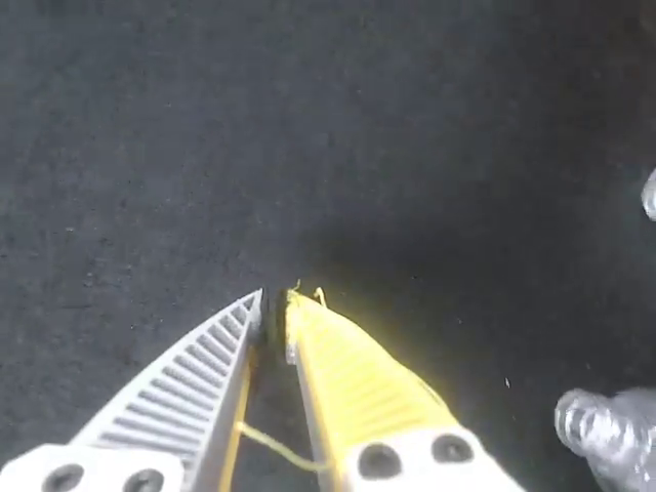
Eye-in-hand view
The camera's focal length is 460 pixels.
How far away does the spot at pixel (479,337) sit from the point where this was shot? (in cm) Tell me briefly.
Approximately 16.0 centimetres.

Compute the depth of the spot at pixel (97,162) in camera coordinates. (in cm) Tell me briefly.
About 14.5 centimetres from the camera.

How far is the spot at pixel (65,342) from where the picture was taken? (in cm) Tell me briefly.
About 15.4 centimetres from the camera.

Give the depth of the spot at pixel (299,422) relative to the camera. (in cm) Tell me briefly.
Somewhere near 14.7 centimetres.

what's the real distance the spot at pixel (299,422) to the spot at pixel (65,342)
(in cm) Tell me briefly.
~8.1 centimetres

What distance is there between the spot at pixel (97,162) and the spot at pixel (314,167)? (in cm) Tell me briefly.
Roughly 6.7 centimetres in a straight line.

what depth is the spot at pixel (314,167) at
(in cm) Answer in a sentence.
That's 14.8 centimetres.

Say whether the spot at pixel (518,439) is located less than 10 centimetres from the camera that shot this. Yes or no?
no

